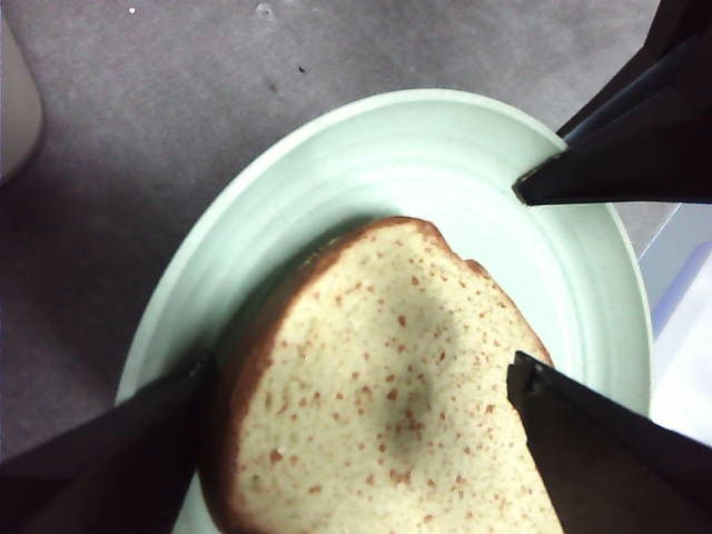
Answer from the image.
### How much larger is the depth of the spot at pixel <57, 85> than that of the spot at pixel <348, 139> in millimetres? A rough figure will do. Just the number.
135

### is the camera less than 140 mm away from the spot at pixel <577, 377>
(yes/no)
no

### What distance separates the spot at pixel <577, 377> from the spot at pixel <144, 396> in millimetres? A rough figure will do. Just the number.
167

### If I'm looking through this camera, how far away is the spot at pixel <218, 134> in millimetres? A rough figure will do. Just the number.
290

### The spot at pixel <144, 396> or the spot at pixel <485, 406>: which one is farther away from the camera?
spot at pixel <485, 406>

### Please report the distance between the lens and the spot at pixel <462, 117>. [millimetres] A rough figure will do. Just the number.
151

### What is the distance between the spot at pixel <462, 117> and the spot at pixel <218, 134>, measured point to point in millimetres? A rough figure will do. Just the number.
181

